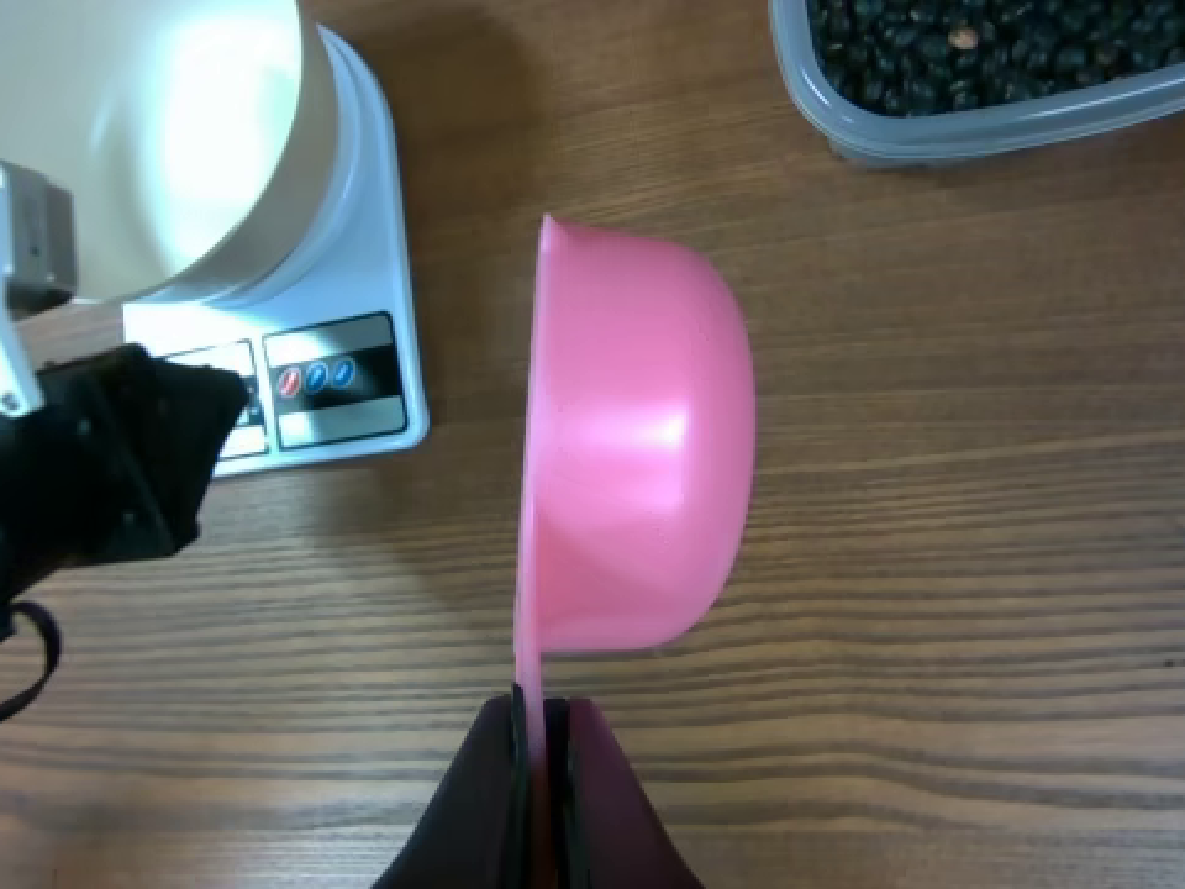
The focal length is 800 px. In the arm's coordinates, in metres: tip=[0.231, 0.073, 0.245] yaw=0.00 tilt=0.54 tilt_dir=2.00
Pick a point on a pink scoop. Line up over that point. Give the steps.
Pink scoop: pixel (640, 371)
Spot straight below the gripper: (688, 557)
Gap right in the picture: about 0.012 m (measured parallel to the ground, though from here the point appears left of the landing spot)
Gap up in the picture: about 0.043 m
Picture right, in the arm's axes = (cos(yaw), sin(yaw)) = (cos(0.00), sin(0.00)) = (1.000, 0.000)
Picture up, in the arm's axes = (-sin(yaw), cos(yaw)) = (0.000, 1.000)
Move = gap right * picture right + gap up * picture up = 0.012 * (1.000, 0.000) + 0.043 * (0.000, 1.000) = (0.012, 0.043) m
Target = tip + move = (0.231, 0.073) + (0.012, 0.043) = (0.243, 0.116) m
Length of the move = sqrt(0.012^2 + 0.043^2) = 0.045 m
Lined up before moving (within 0.02 m)? 0.045 >= 0.02, so no
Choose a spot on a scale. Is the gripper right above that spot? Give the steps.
Scale: pixel (312, 332)
Spot straight below the gripper: (688, 557)
Gap right in the picture: about -0.170 m
Gap up in the picture: about 0.099 m
Picture right, in the arm's axes = (cos(yaw), sin(yaw)) = (cos(0.00), sin(0.00)) = (1.000, 0.000)
Picture up, in the arm's axes = (-sin(yaw), cos(yaw)) = (0.000, 1.000)
Move = gap right * picture right + gap up * picture up = -0.170 * (1.000, 0.000) + 0.099 * (0.000, 1.000) = (-0.170, 0.099) m
Target = tip + move = (0.231, 0.073) + (-0.170, 0.099) = (0.061, 0.172) m
Length of the move = sqrt((-0.170)^2 + 0.099^2) = 0.197 m
Lined up (within 0.02 m)? 0.197 >= 0.02, so no
